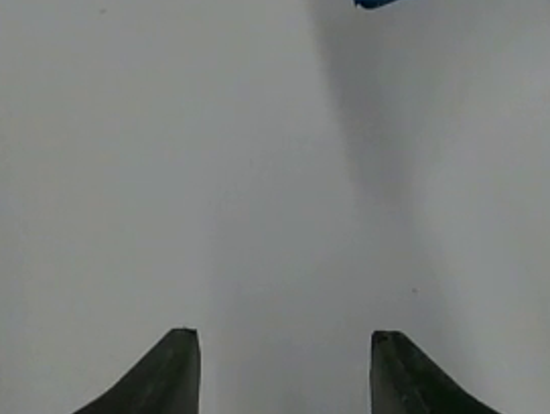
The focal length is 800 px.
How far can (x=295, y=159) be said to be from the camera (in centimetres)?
38.7

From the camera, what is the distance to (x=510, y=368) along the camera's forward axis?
32.7 centimetres

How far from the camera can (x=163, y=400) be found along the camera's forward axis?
4.34 inches

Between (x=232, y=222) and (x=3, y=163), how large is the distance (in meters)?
0.131

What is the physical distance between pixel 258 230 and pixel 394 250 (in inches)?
2.53

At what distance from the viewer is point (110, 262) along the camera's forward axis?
0.383 m

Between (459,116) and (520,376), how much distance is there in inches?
4.96

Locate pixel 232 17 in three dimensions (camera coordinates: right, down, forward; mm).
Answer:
(-22, -100, 429)

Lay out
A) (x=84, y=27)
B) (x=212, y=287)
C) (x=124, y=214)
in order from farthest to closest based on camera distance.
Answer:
(x=84, y=27), (x=124, y=214), (x=212, y=287)

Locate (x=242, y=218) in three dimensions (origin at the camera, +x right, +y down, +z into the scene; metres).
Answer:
(-0.015, 0.006, 0.379)

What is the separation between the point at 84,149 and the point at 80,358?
0.360 ft

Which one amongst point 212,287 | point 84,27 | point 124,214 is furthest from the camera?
point 84,27

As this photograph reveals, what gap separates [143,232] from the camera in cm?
38.7

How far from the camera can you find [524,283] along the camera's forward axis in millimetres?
340

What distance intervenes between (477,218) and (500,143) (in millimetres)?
39

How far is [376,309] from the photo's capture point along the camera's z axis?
348 millimetres

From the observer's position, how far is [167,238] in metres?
0.383

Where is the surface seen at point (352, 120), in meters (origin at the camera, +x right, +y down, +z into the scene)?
(0.038, -0.042, 0.390)

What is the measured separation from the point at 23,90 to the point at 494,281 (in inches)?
10.48

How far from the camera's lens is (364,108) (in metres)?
0.391

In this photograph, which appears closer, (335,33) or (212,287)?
(212,287)

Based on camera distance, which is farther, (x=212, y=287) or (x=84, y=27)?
(x=84, y=27)

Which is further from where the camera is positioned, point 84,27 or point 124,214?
point 84,27
